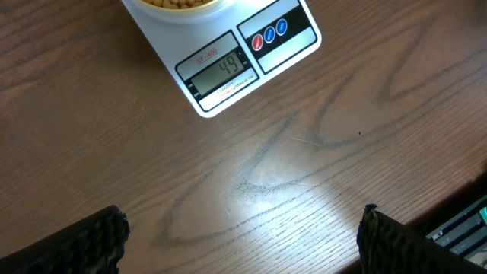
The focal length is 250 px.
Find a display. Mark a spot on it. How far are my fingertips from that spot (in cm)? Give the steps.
Where the fingertips would meet: at (242, 225), depth ~ 9.5 cm
Display: at (225, 68), depth ~ 24.8 cm
Ahead = object depth - fingertip depth = 24.8 - 9.5 = 15.3 cm
Right of the fingertips ~ -1.9 cm
Down from the fingertips ~ -10.3 cm
Total distance = sqrt(ahead**2 + right**2 + down**2) = sqrt(15.3**2 + (-1.9)**2 + (-10.3)**2) = 18.5 cm
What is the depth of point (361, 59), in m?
0.276
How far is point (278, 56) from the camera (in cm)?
25.2
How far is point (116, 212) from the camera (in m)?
0.089
